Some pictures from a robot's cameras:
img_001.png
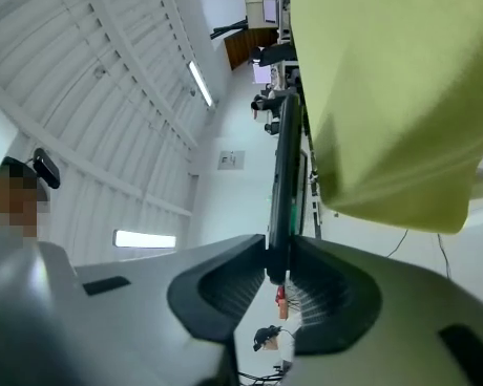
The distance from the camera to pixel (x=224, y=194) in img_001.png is 11.3 feet.
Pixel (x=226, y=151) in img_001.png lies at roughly 11.9 feet from the camera.
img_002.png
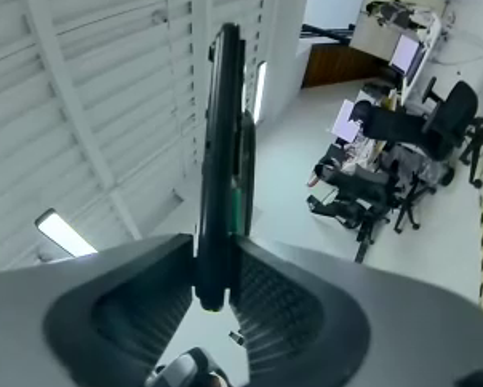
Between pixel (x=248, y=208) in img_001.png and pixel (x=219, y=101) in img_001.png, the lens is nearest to pixel (x=248, y=208) in img_001.png.
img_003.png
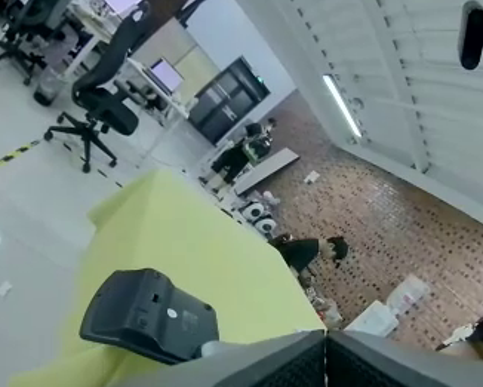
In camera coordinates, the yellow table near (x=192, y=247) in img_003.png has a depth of 1.7 feet.
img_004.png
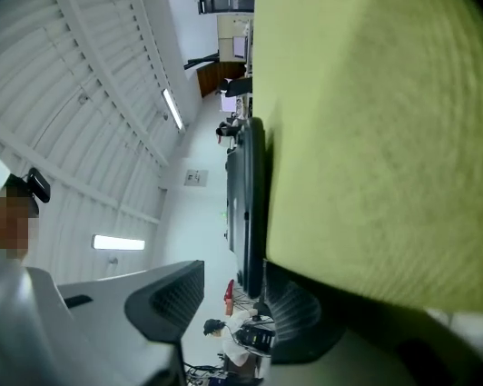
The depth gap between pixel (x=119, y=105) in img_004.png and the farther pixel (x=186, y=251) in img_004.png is 4.2 feet.
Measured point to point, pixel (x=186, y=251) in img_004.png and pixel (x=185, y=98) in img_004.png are 14.0 feet apart.
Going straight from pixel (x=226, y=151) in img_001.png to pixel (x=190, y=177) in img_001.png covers 3.6 feet.
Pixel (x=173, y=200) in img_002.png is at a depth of 12.8 feet.
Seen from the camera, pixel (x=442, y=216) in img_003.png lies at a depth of 6.9 feet.
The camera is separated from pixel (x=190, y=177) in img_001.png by 12.7 feet.
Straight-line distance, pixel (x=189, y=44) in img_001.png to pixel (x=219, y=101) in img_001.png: 6.1 feet.
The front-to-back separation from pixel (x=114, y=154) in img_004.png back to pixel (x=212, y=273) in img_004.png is 3.0 feet.
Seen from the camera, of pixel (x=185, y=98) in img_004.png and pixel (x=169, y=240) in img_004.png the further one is pixel (x=185, y=98) in img_004.png.
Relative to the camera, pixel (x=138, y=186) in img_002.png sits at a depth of 9.7 feet.
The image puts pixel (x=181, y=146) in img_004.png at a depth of 12.6 feet.
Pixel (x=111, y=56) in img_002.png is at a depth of 5.1 feet.
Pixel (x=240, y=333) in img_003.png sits 1.2 feet from the camera.
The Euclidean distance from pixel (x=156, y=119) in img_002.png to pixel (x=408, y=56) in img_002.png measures 8.9 feet.
